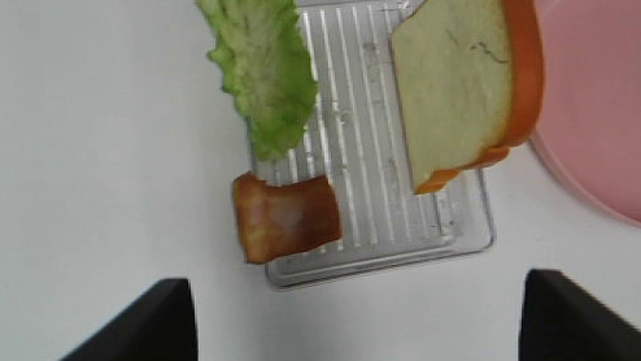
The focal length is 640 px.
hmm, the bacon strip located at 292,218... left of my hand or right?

left

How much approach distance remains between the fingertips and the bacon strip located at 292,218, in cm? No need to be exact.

25 centimetres

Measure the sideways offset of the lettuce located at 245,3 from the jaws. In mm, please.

left 59 millimetres

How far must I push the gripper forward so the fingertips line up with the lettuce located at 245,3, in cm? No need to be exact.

28 centimetres

